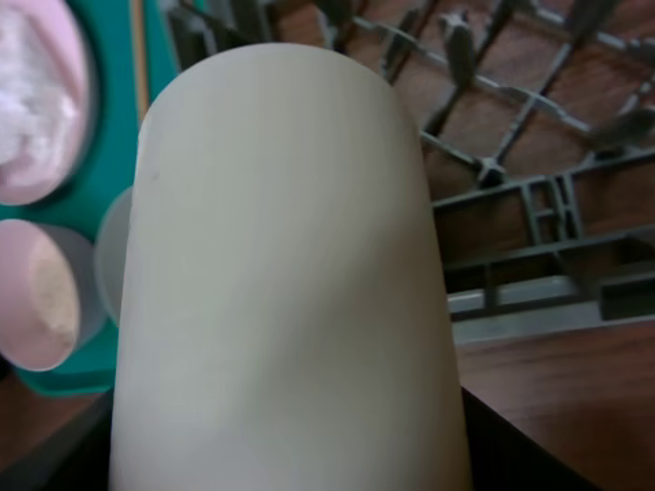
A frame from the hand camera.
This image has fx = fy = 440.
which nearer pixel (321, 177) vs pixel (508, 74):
pixel (321, 177)
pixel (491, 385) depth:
27 centimeters
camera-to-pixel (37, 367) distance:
33 centimeters
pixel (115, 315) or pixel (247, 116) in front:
pixel (247, 116)
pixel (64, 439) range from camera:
6 centimeters
